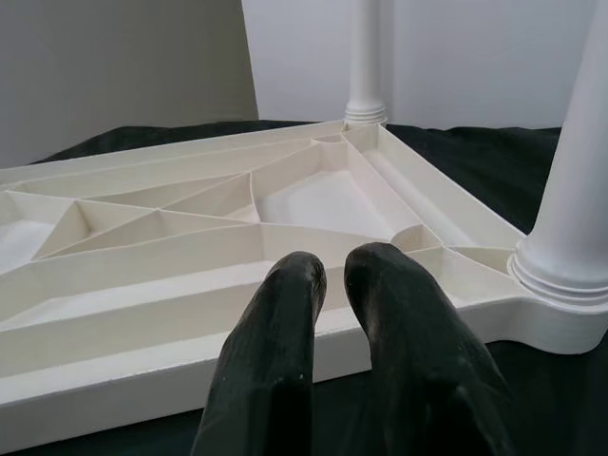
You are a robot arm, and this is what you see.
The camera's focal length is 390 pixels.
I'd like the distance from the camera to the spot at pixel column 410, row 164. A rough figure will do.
The camera is 37 centimeters from the spot at pixel column 410, row 164.
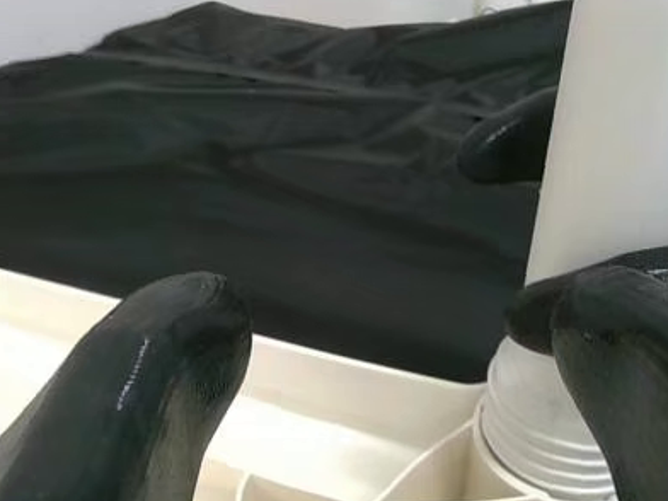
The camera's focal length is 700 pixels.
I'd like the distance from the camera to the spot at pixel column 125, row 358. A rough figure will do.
The camera is 7 centimeters from the spot at pixel column 125, row 358.
